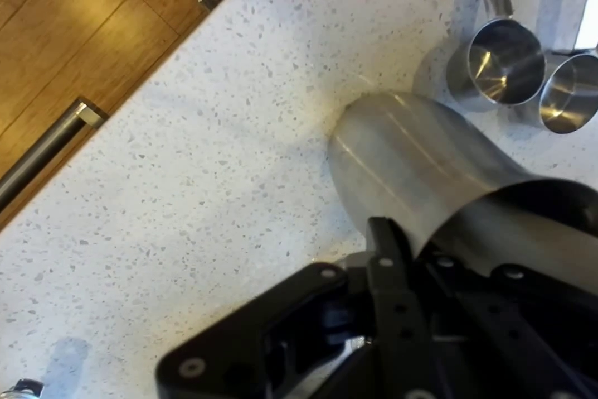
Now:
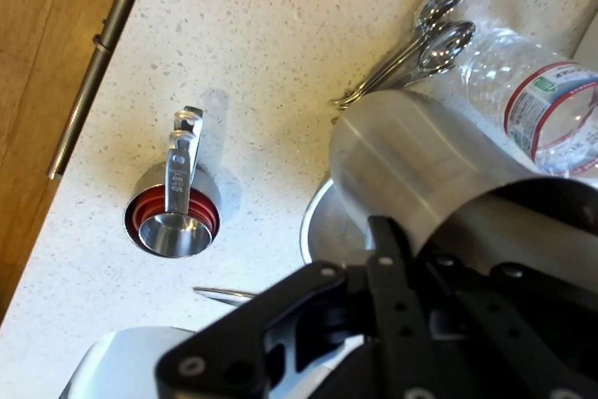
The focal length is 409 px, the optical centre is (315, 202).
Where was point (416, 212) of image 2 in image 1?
moved
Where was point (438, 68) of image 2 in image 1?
hidden
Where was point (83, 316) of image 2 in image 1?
out of view
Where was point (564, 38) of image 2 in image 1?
hidden
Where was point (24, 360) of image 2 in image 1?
out of view
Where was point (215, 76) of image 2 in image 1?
[77, 326]
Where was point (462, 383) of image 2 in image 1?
on the gripper
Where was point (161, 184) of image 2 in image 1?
out of view
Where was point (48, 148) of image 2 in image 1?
out of view
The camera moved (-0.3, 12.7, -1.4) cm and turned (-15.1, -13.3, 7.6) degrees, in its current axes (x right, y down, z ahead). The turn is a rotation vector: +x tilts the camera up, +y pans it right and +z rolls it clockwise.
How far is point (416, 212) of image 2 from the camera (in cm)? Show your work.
Match in image 1: it moved, so can't triangulate
Depth ≈ 15.2 cm
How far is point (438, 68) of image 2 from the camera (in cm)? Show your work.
Match in image 1: hidden, so can't triangulate
Depth ≈ 35.7 cm
